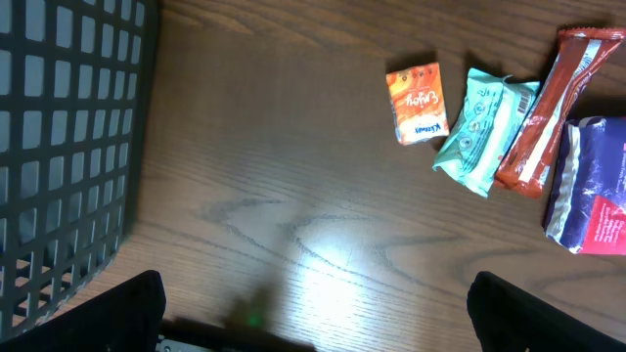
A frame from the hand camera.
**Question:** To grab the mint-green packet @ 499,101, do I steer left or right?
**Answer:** Right.

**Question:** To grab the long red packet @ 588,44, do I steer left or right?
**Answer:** Right.

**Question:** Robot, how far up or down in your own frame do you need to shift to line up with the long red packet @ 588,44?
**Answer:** Up by 2.1 inches.

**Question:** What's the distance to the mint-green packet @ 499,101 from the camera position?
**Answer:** Around 11.9 inches.

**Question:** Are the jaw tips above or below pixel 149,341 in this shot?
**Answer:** Above.

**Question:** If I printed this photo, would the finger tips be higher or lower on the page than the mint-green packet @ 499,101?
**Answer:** Lower.

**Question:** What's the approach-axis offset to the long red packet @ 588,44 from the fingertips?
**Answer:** Around 9.9 inches.

